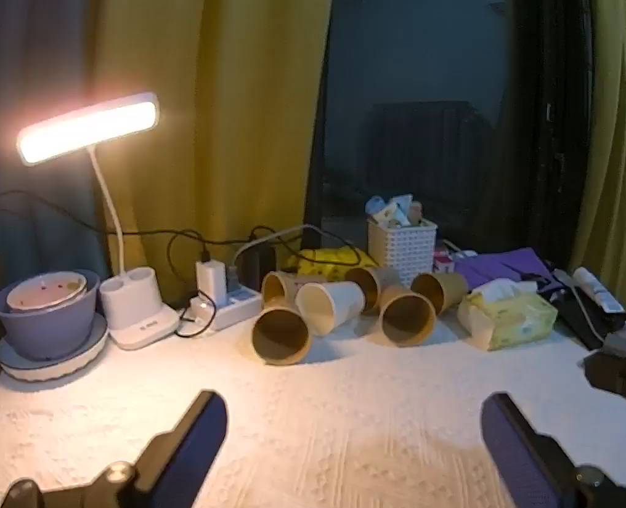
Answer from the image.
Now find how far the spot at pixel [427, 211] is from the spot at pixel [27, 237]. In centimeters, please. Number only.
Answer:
93.5
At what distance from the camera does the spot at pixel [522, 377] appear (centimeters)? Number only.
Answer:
38.9
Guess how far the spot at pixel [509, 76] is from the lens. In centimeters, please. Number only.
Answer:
104.1
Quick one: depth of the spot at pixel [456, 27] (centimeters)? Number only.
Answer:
90.4
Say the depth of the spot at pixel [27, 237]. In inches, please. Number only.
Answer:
17.9
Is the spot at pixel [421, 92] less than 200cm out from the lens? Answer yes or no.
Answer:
yes
